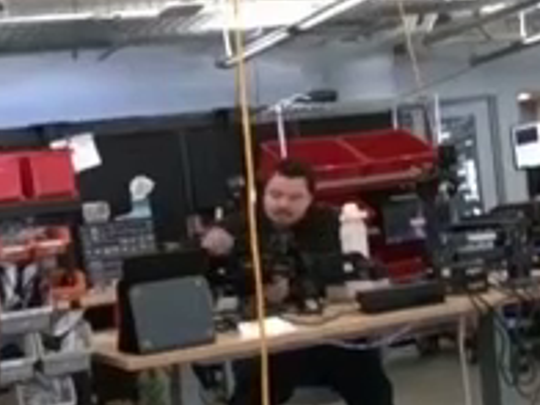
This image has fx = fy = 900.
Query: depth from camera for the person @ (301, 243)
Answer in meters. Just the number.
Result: 2.931
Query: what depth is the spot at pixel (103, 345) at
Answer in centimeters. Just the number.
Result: 245.7
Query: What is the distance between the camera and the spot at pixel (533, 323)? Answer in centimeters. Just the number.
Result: 355.2
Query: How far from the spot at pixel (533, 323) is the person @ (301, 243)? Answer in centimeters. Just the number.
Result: 111.6
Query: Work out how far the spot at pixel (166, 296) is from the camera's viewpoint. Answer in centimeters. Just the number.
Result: 237.5
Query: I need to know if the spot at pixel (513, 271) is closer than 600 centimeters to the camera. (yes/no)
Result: yes
